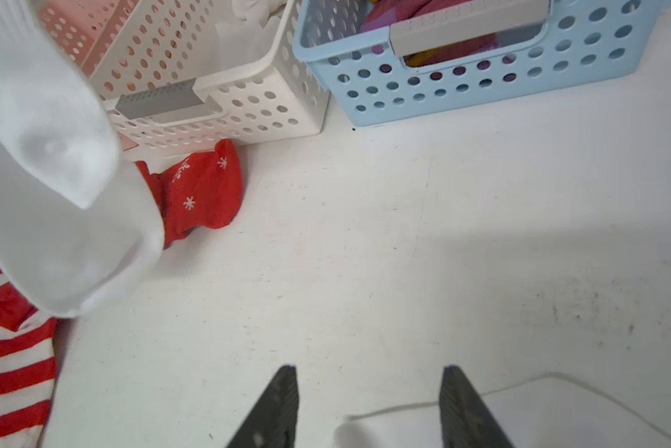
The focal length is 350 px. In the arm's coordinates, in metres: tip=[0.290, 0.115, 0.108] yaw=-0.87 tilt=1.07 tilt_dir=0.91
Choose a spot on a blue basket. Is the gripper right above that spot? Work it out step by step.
Blue basket: at (572, 24)
Spot straight below the gripper: (437, 403)
Error right in the picture ≈ 0.101 m
Error up in the picture ≈ 0.160 m
Picture right, in the arm's axes = (cos(yaw), sin(yaw)) = (cos(-0.87), sin(-0.87)) = (0.645, -0.764)
Picture up, in the arm's axes = (-sin(yaw), cos(yaw)) = (0.764, 0.645)
Move = error right × picture right + error up × picture up = 0.101 × (0.645, -0.764) + 0.160 × (0.764, 0.645) = (0.187, 0.026) m
Goal = tip + move = (0.290, 0.115) + (0.187, 0.026) = (0.477, 0.141) m
Length of the move = √(0.187² + 0.026²) = 0.189 m
Lined up (within 0.02 m)? 0.189 ≥ 0.02, so no
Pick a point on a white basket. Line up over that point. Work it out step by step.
White basket: at (263, 98)
Spot straight below the gripper: (437, 403)
Error right in the picture ≈ -0.096 m
Error up in the picture ≈ 0.179 m
Picture right, in the arm's axes = (cos(yaw), sin(yaw)) = (cos(-0.87), sin(-0.87)) = (0.645, -0.764)
Picture up, in the arm's axes = (-sin(yaw), cos(yaw)) = (0.764, 0.645)
Move = error right × picture right + error up × picture up = -0.096 × (0.645, -0.764) + 0.179 × (0.764, 0.645) = (0.075, 0.189) m
Goal = tip + move = (0.290, 0.115) + (0.075, 0.189) = (0.365, 0.304) m
Length of the move = √(0.075² + 0.189²) = 0.203 m
Lined up to begin with (within 0.02 m)? 0.203 ≥ 0.02, so no
